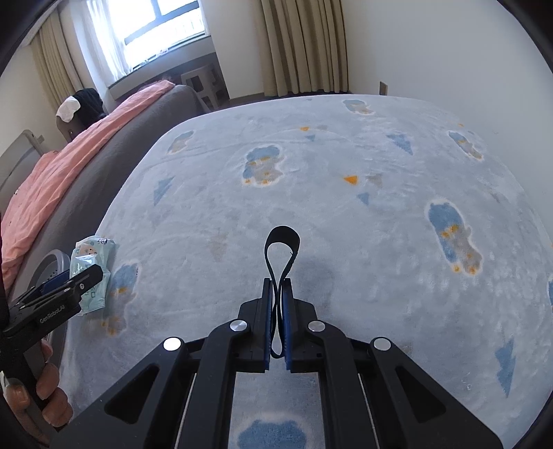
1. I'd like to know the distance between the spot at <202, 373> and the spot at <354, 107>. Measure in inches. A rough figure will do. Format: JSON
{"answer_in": 17}
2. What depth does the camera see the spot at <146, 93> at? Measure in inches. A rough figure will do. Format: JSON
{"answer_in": 27}
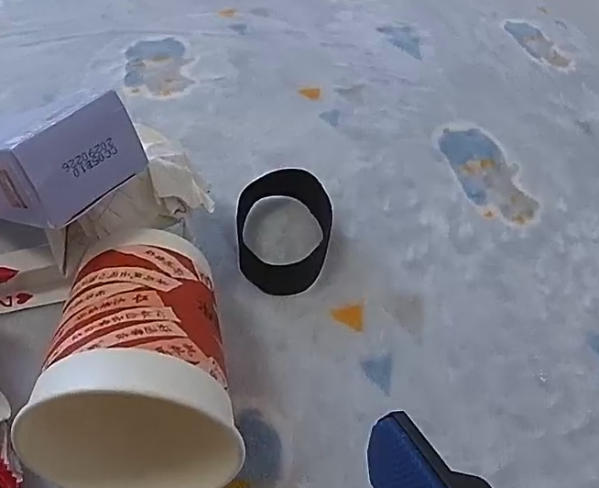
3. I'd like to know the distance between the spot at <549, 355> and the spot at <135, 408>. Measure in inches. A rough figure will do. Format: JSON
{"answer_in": 7}
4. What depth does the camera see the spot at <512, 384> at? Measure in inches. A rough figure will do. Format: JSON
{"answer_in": 9}
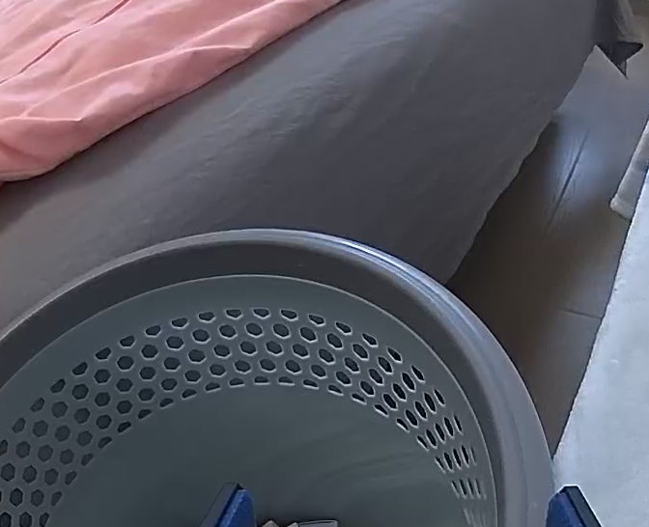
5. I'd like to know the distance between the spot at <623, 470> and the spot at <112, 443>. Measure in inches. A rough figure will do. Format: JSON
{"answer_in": 10}
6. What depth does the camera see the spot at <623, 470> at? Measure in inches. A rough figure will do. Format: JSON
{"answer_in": 6}
